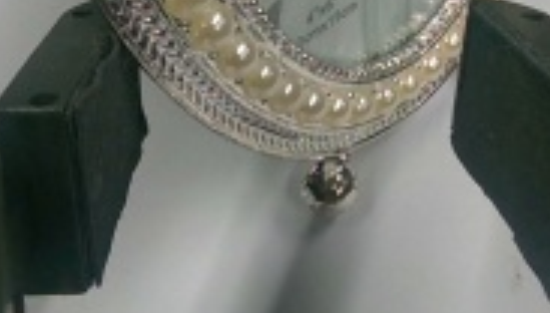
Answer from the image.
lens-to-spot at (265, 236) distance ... 0.141m
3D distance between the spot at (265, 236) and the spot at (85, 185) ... 0.071m
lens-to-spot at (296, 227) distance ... 0.143m
